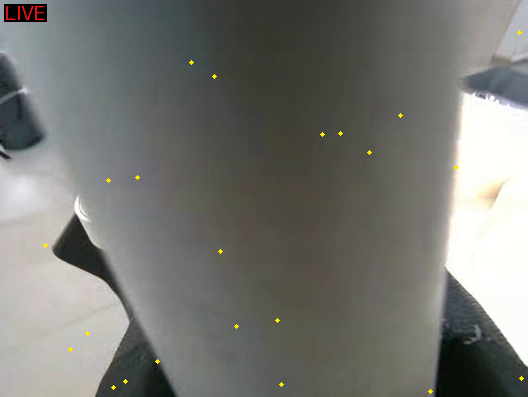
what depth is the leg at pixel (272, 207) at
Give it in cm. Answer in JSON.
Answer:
{"estimate_cm": 5.1}
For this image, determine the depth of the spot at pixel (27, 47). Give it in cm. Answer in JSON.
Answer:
{"estimate_cm": 6.5}
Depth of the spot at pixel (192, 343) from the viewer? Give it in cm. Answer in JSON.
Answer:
{"estimate_cm": 6.7}
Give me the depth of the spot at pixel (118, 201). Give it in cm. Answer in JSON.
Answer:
{"estimate_cm": 6.2}
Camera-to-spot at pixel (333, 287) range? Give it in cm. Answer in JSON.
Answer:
{"estimate_cm": 5.5}
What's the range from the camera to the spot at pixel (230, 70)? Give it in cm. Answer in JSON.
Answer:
{"estimate_cm": 4.6}
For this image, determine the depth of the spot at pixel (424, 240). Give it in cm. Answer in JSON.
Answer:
{"estimate_cm": 5.8}
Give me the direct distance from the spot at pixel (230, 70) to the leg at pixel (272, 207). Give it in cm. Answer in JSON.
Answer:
{"estimate_cm": 2.0}
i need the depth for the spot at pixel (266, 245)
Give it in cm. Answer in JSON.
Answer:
{"estimate_cm": 5.3}
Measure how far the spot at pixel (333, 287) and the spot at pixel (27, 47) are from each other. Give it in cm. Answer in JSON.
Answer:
{"estimate_cm": 7.3}
